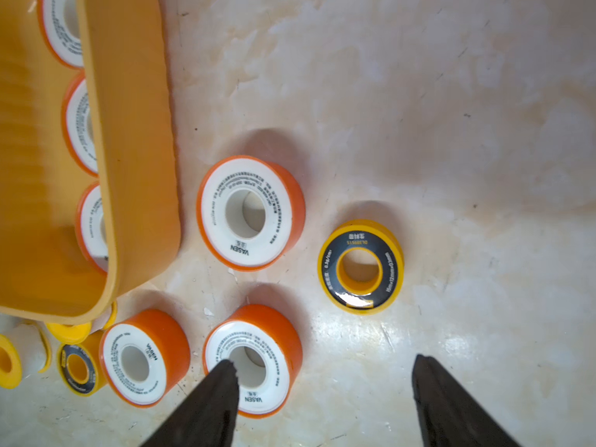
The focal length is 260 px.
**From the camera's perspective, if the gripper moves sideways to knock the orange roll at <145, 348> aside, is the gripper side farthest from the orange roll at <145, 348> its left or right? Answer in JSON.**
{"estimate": "right"}

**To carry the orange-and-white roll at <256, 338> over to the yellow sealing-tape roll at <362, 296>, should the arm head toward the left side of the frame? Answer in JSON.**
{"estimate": "no"}

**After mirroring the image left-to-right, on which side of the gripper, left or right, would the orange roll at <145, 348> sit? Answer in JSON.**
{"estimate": "right"}

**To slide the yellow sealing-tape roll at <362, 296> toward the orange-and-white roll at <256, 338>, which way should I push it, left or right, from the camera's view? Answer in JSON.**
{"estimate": "left"}

